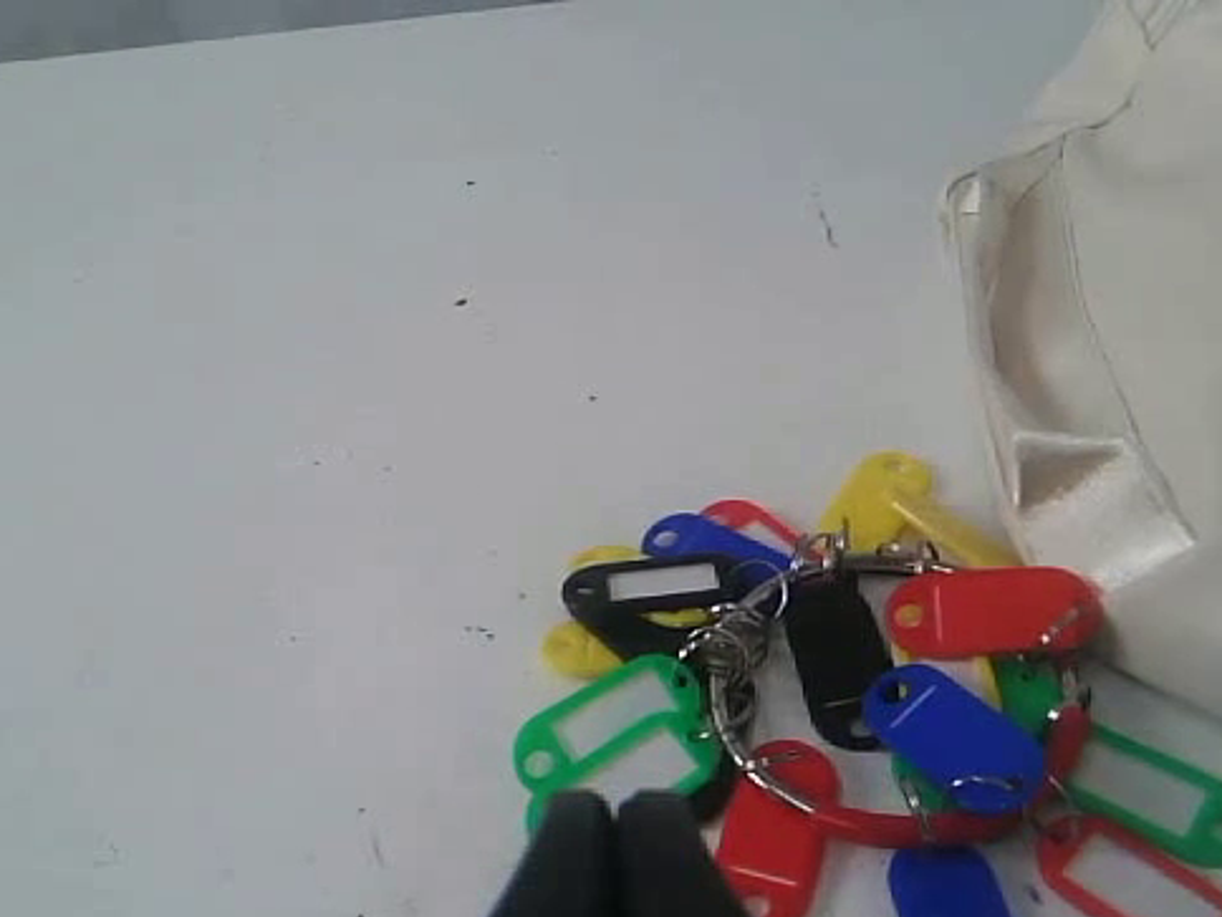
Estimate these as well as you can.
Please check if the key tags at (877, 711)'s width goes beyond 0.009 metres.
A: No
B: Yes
B: Yes
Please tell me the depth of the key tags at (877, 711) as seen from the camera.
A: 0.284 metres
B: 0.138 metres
A: 0.284 metres
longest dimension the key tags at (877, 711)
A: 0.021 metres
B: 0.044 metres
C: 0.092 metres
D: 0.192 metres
B: 0.044 metres
